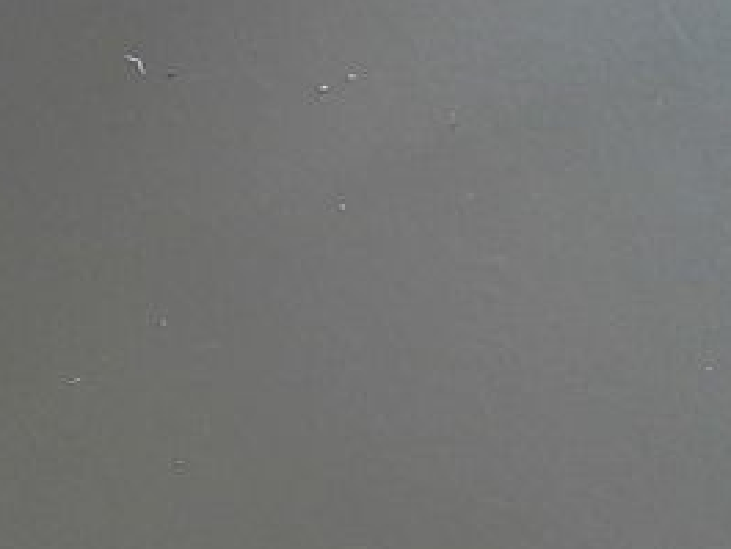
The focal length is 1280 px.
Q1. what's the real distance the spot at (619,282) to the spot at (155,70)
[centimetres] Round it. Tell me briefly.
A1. As the crow flies, the spot at (619,282) to the spot at (155,70) is 16 centimetres.

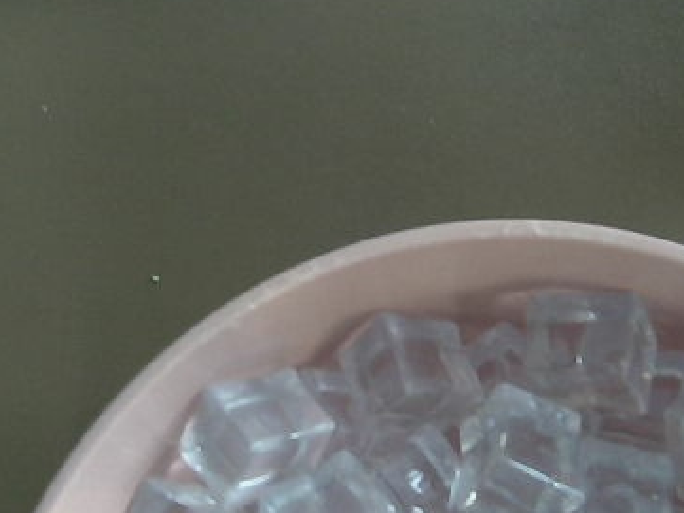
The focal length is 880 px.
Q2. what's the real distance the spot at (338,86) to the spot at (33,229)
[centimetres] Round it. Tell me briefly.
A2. As the crow flies, the spot at (338,86) to the spot at (33,229) is 11 centimetres.

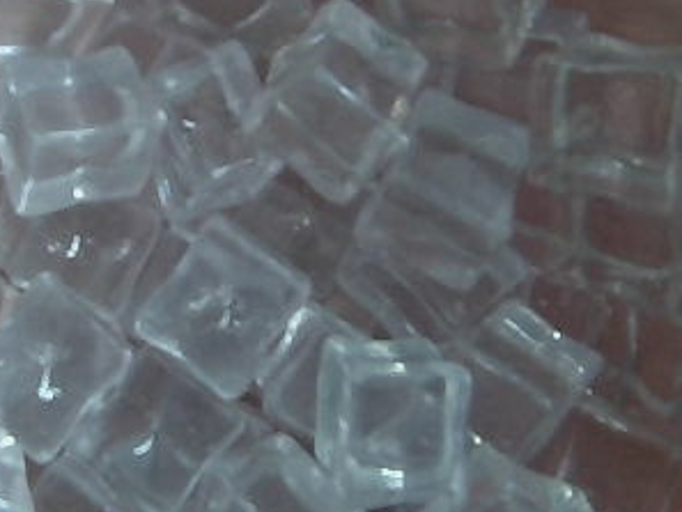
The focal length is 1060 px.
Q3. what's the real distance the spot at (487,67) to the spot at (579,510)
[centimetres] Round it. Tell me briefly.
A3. As the crow flies, the spot at (487,67) to the spot at (579,510) is 8 centimetres.

